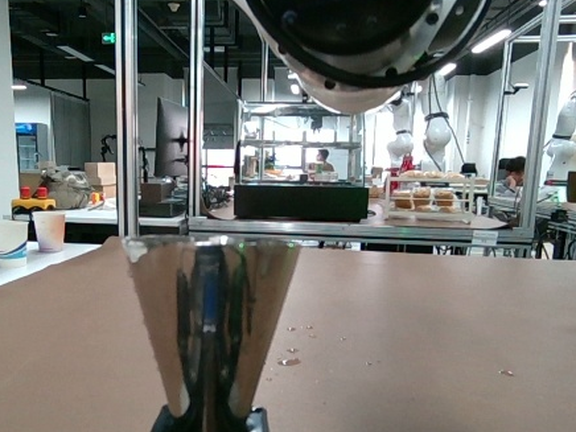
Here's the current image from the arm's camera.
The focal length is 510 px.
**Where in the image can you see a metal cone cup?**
(210,334)

